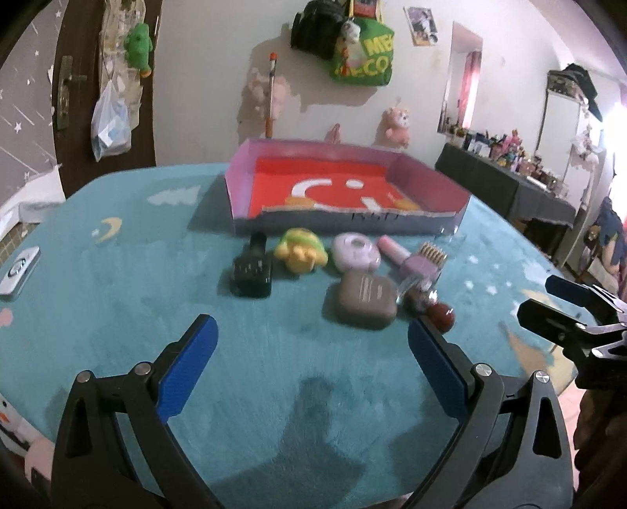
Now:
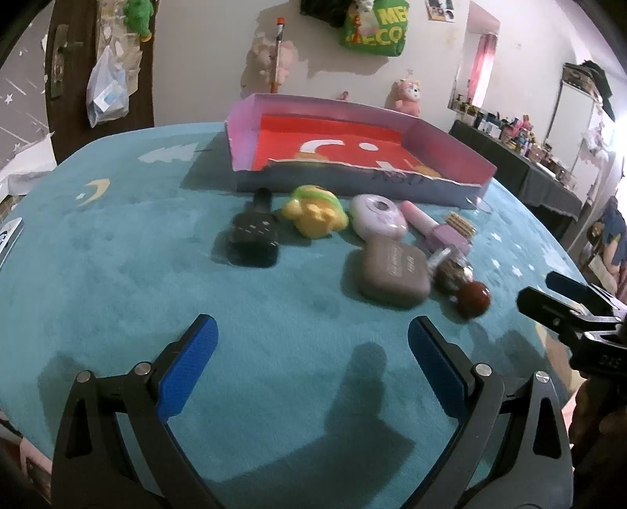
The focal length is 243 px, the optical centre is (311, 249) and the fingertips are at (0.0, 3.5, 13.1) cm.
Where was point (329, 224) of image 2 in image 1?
[312, 262]
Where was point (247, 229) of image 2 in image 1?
[246, 267]
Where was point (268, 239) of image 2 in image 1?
[263, 275]
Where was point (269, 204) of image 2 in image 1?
[264, 246]
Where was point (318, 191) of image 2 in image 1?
[303, 235]
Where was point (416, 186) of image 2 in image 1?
[392, 222]
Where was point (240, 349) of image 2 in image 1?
[238, 366]
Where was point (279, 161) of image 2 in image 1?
[271, 209]
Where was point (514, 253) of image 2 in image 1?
[491, 272]
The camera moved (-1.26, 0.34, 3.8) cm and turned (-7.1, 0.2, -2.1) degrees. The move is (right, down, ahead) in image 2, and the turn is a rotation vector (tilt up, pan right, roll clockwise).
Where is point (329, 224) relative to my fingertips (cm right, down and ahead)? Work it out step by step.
In image 1: (312, 262)
Lens distortion: small
Without the rotation = (312, 262) rotated by (7.1, -0.2, 2.1) degrees = (311, 232)
Shift in x = 311 - 329 = -18 px
Pixels from centre = 311 - 311 = 0 px
Depth = (focal length * move right - pixels from centre * move ahead) / shift = (243 * (-1.26) - 0 * 3.8) / (-18) = (-306.18 - 0) / (-18) = -306.18 / (-18) = 17.0 cm
Right of the camera = (x - centre x) * depth / focal length = (329 - 311) * 17.0 / 243 = 1.3 cm
Down from the camera = (y - centre y) * depth / focal length = (224 - 249) * 17.0 / 243 = -1.7 cm
From the fingertips = (right, down, depth) - fingertips = (1.3, -1.7, 17.0) - (0.0, 3.5, 13.1) = (1.3, -5.2, 3.9) cm
Between the fingers? no
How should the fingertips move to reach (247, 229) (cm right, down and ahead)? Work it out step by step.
In image 1: (246, 267)
Lens distortion: small
Without the rotation = (246, 267) rotated by (7.1, -0.2, 2.1) degrees = (245, 234)
Shift in y = 234 - 229 = 5 px, too small to triangulate
Depth ≈ 15.1 cm
Right of the camera = (x - centre x) * depth / focal length = (247 - 311) * 15.1 / 243 = -4.0 cm
Down from the camera = (y - centre y) * depth / focal length = (229 - 249) * 15.1 / 243 = -1.2 cm
From the fingertips = (right, down, depth) - fingertips = (-4.0, -1.2, 15.1) - (0.0, 3.5, 13.1) = (-4.0, -4.7, 2.0) cm
Between the fingers? no
